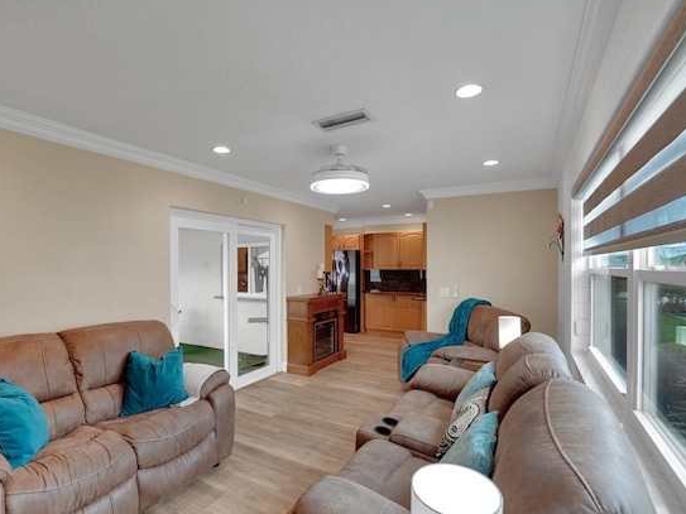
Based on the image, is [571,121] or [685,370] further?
[571,121]

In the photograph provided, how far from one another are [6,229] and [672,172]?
11.0 feet

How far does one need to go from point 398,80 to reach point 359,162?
1.53 meters

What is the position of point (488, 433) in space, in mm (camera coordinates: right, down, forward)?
(568, 700, 1411)

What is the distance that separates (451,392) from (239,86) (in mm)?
2521

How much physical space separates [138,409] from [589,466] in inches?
103

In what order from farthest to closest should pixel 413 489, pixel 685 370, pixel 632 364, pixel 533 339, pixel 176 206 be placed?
pixel 176 206
pixel 533 339
pixel 632 364
pixel 685 370
pixel 413 489

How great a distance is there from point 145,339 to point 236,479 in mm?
1283

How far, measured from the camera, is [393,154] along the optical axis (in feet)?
10.6

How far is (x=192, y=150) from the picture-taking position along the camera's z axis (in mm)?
3026

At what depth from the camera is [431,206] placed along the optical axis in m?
4.85

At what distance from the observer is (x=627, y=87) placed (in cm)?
132

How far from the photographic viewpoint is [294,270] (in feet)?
16.9

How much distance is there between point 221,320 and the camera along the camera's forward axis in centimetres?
408

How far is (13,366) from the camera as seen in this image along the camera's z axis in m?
1.95

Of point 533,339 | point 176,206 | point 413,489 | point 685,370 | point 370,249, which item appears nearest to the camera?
point 413,489

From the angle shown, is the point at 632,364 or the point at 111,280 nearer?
the point at 632,364

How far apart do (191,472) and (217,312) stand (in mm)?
2021

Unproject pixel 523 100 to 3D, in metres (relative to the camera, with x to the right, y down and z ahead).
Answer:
(1.10, -0.97, 2.22)

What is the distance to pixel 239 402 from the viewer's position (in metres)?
3.84

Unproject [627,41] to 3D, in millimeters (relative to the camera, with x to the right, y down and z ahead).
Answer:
(1001, -766, 1307)

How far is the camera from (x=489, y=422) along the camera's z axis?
1.51 m

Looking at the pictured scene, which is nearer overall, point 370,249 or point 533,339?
point 533,339
